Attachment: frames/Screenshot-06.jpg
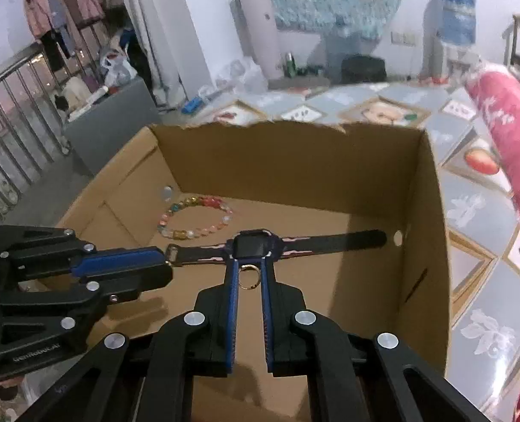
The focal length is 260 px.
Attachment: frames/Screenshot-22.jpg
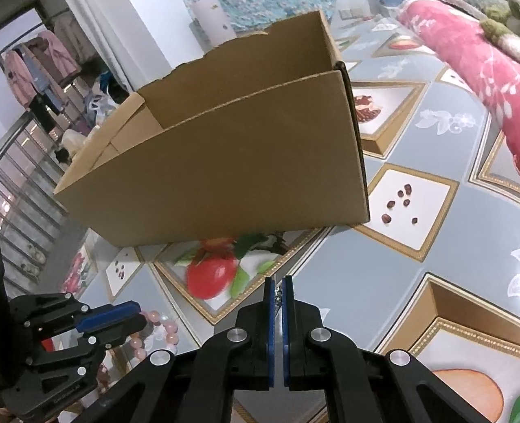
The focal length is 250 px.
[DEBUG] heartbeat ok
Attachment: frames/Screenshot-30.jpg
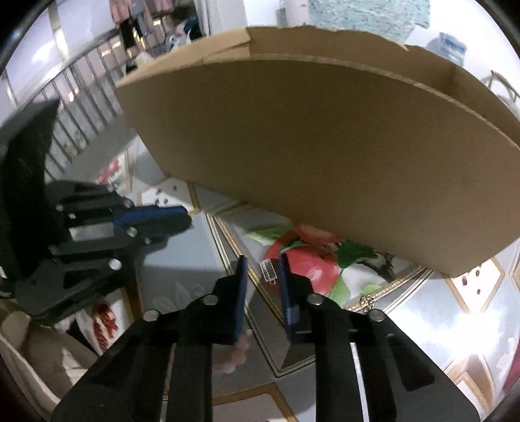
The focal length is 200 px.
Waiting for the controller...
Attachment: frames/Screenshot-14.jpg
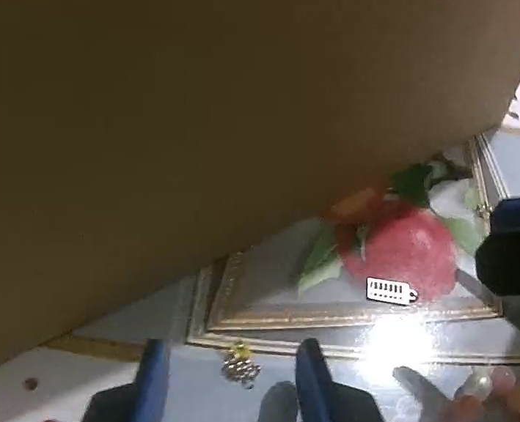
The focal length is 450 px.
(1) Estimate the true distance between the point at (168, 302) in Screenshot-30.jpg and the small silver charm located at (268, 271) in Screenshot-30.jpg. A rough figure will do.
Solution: Straight line: 8 centimetres.
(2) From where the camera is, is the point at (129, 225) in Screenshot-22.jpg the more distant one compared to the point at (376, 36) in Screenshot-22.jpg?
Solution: no
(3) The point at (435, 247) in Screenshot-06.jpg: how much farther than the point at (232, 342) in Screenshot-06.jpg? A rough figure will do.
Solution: That's about 5 centimetres.
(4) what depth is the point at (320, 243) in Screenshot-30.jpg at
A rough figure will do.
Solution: Around 14 centimetres.
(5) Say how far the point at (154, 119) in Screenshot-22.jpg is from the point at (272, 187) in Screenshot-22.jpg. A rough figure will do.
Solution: I'd say 32 centimetres.
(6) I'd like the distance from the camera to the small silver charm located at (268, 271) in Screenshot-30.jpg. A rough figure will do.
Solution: That's 13 centimetres.
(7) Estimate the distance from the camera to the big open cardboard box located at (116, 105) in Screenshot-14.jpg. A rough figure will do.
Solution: It's roughly 9 centimetres from the lens.
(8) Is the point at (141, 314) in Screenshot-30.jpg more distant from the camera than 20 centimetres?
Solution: no
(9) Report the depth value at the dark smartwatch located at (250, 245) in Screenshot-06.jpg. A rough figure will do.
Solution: 26 centimetres from the camera.
